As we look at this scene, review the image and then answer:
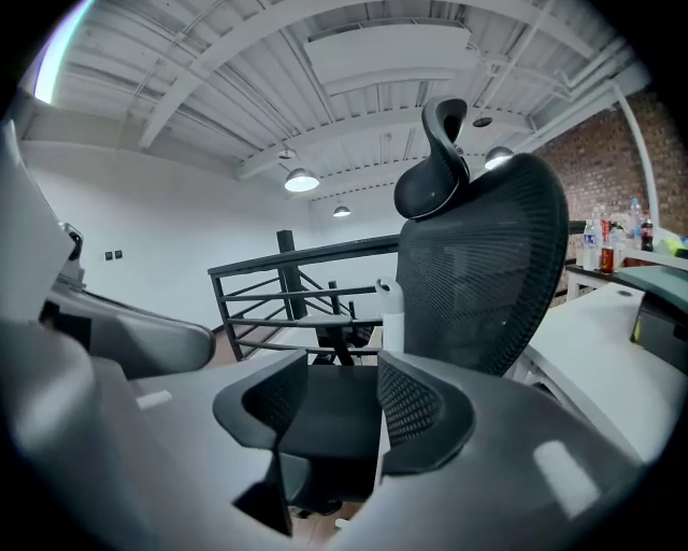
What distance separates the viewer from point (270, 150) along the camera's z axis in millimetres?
2368

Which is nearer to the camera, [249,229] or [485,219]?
[485,219]

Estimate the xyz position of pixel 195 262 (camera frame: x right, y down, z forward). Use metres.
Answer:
(-2.102, -0.141, 1.851)

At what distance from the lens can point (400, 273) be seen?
479 mm

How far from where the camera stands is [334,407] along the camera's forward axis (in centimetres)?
45.6

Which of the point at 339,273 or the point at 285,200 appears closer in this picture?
the point at 285,200

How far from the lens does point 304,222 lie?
5131 mm

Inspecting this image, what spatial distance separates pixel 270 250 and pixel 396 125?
3.405 m

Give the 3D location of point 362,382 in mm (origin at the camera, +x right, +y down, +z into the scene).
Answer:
(80, 429, 555)

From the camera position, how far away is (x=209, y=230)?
6.806 feet

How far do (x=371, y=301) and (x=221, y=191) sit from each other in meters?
4.807

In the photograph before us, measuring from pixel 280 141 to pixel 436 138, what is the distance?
121.37 inches

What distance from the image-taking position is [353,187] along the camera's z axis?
208.08 inches

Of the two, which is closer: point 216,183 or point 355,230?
point 216,183

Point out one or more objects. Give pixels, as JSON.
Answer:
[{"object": "broom handle", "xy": [392, 313]}]

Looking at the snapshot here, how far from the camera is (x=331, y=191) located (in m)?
5.305

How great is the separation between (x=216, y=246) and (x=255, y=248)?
0.888m

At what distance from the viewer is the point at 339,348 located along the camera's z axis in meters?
0.681
